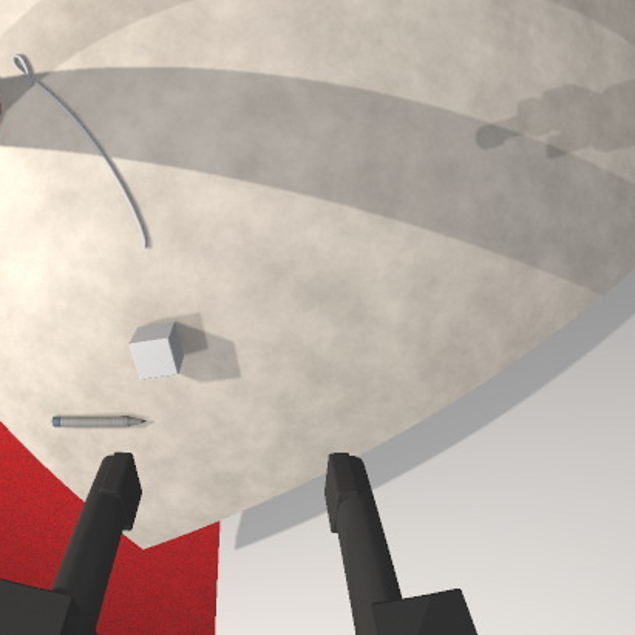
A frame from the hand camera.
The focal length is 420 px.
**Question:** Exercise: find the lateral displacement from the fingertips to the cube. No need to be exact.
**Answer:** Close to 4 inches left.

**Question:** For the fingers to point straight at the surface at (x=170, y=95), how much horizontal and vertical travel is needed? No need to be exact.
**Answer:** 3 inches left and 6 inches up should do it.

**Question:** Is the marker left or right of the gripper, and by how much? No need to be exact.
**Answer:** Estimate: 8 inches left.

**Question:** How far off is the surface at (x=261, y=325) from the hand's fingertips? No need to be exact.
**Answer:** 13 inches away.

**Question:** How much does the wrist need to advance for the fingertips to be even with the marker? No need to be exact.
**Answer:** Roughly 12 inches.

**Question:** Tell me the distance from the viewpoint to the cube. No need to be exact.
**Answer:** Somewhere near 17 inches.

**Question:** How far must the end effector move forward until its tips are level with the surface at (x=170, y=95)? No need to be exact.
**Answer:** Close to 13 inches.

